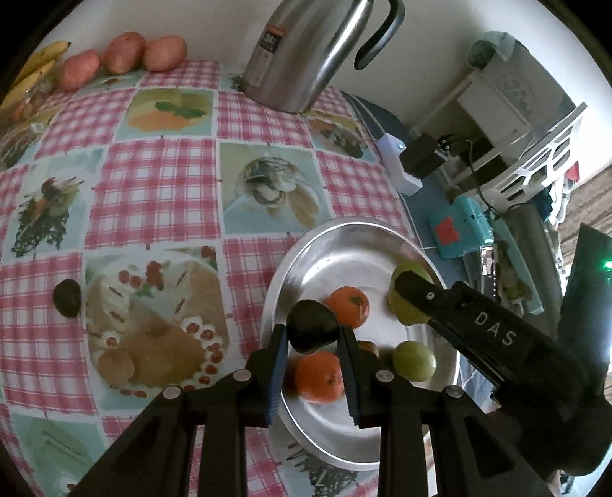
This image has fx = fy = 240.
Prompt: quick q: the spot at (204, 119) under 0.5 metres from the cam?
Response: yes

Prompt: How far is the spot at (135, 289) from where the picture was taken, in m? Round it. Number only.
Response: 0.14

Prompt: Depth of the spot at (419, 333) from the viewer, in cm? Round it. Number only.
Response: 25

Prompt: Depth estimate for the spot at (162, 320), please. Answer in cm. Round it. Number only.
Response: 14

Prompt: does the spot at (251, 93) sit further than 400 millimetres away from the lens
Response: no

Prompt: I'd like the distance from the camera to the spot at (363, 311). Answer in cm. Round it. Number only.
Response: 18

